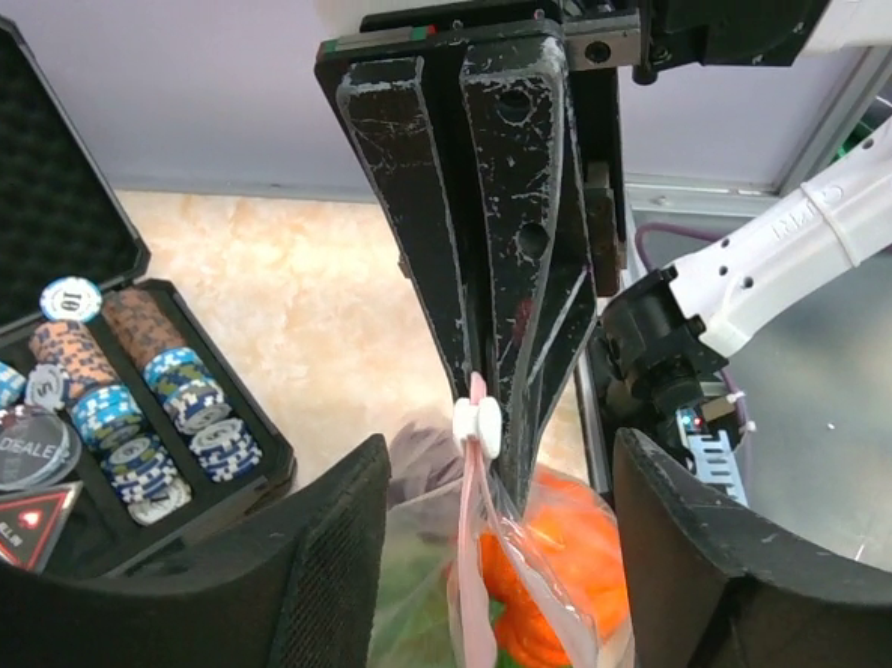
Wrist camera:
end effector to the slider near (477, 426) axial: 0.015 meters
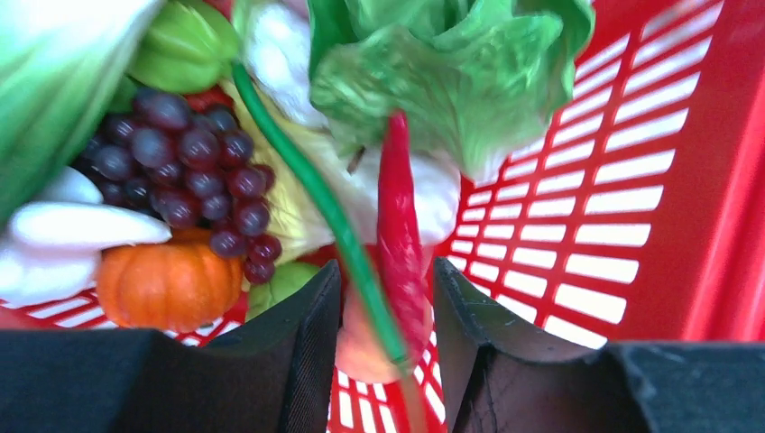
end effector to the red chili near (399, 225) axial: 0.033 meters
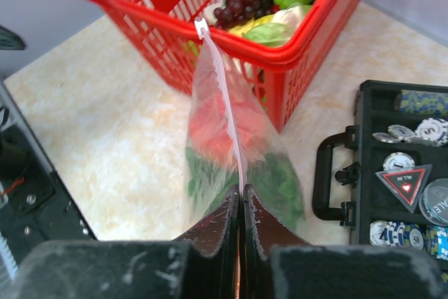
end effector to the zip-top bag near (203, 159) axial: 0.066 meters
